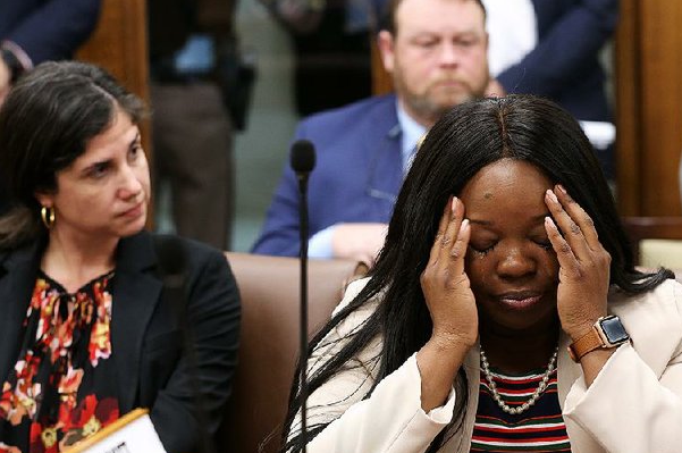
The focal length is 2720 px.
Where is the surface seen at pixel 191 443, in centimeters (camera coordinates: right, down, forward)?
(-28, 41, 515)

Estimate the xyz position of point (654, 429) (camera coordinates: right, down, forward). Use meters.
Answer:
(0.43, 0.28, 3.77)

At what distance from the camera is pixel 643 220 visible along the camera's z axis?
229 inches

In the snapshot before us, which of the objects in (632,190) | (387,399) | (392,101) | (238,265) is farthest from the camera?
(632,190)

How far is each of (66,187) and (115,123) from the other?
0.16m

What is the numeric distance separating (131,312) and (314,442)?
4.57 feet

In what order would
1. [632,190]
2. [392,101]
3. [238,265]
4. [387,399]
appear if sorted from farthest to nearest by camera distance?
[632,190]
[392,101]
[238,265]
[387,399]

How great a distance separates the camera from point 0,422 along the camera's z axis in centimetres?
510

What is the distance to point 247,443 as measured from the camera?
516 centimetres

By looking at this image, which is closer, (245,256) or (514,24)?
(245,256)

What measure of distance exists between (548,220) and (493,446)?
0.37 metres

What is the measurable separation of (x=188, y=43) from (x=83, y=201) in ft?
13.7

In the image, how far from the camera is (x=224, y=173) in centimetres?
972

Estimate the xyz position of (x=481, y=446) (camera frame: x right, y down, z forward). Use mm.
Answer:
(211, 330, 4079)

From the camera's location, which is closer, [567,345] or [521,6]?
[567,345]

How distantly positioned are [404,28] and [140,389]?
7.92 ft

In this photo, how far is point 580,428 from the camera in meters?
3.96

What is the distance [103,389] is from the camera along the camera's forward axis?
16.9 ft

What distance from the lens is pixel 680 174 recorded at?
8579 mm

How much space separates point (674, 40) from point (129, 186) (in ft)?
12.3

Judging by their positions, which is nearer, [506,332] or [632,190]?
[506,332]

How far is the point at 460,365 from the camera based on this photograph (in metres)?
3.99

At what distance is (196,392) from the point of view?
8.49 feet
